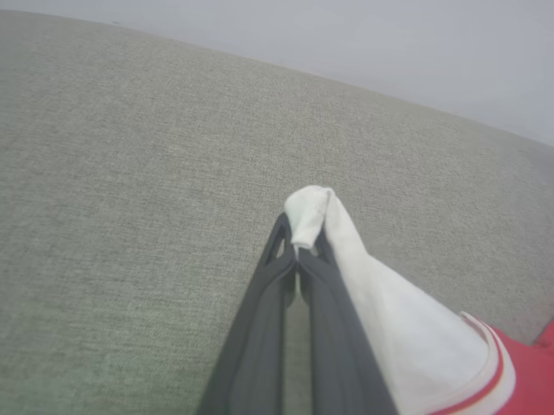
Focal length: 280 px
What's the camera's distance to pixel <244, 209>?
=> 178 millimeters
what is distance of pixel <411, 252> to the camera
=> 179 millimeters
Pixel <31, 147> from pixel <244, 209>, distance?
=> 133 millimeters
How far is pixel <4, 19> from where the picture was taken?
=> 293 millimeters
